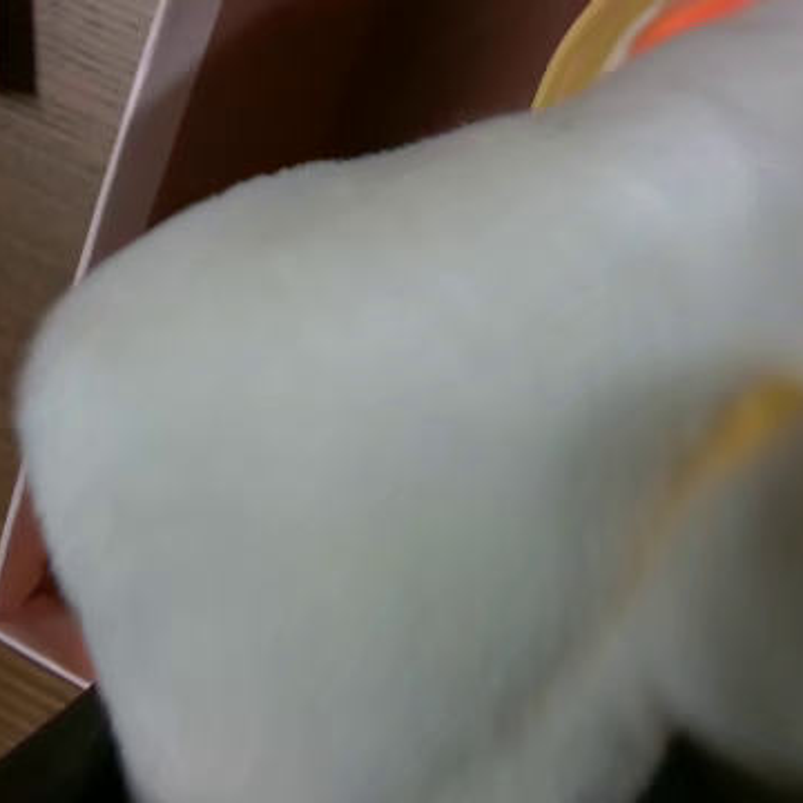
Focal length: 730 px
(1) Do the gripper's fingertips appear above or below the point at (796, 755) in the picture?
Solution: Above.
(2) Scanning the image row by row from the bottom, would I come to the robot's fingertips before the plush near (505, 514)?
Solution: Yes.
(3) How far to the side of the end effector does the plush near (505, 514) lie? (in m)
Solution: 0.011 m to the right.
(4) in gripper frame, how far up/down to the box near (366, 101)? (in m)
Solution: 0.064 m up.
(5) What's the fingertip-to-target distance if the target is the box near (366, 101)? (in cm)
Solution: 13.5 cm.
